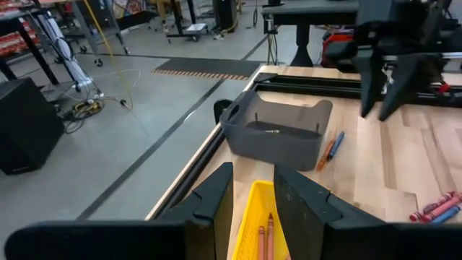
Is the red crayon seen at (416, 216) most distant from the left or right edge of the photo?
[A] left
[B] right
A
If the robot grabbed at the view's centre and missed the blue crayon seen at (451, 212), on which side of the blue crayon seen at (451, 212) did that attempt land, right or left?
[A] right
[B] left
B
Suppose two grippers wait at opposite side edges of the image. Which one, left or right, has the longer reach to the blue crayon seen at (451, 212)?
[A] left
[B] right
A
